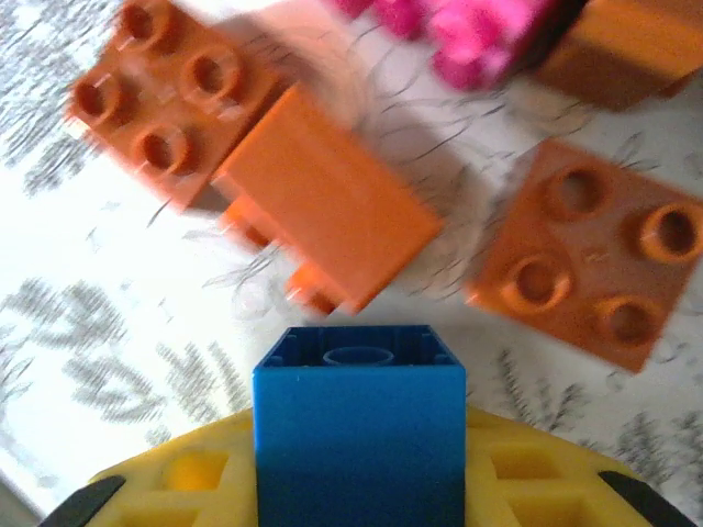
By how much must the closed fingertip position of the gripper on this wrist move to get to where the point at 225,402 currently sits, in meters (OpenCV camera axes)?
(-0.032, -0.003, 0.008)

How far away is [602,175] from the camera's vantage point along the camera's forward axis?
7.0 centimetres

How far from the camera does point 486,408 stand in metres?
0.09

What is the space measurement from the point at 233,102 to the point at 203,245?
3.6 cm

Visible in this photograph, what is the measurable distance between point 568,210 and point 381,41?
0.178ft

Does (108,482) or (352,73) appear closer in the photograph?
(108,482)

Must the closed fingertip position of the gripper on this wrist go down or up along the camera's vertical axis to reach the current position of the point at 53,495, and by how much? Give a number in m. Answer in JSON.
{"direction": "down", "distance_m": 0.023}

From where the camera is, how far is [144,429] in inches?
4.08

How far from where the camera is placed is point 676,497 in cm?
9.1

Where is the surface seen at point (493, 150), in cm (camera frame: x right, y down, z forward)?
(3.0, -2.4, 9.1)

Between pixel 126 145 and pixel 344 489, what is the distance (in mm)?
70

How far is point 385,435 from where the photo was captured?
61 millimetres

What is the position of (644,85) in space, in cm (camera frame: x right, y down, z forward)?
(4.8, -3.0, 7.1)

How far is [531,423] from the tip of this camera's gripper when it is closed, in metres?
0.04

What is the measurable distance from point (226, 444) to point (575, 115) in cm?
9.3

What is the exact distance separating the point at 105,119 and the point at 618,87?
0.09 m

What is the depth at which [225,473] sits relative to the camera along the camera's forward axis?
6.4 centimetres

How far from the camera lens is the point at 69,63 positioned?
0.333ft

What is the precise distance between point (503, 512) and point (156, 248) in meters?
0.09

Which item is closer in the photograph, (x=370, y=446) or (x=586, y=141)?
(x=370, y=446)

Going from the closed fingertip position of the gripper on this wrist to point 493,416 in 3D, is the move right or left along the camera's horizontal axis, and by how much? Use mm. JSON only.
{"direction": "right", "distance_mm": 26}

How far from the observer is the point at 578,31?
0.209ft

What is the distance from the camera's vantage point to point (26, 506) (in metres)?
0.11

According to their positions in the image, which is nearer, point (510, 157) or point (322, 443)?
point (322, 443)

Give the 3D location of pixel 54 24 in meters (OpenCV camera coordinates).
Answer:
(-0.072, -0.057, 0.101)
